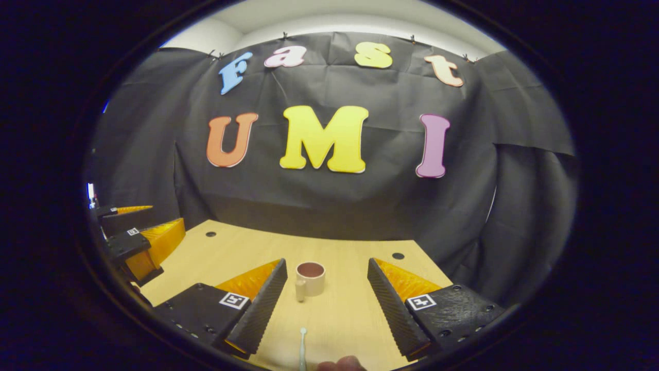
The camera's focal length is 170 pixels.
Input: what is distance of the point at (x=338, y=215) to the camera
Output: 68.0 cm.
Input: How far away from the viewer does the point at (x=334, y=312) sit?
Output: 33.0 cm.
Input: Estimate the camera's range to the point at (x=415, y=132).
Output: 55.7 cm.
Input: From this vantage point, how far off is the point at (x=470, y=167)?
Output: 56.0 cm.
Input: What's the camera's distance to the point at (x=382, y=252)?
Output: 62.1 cm.
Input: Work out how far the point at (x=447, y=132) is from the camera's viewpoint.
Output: 53.3 cm.
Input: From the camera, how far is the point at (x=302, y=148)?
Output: 62.5 cm.
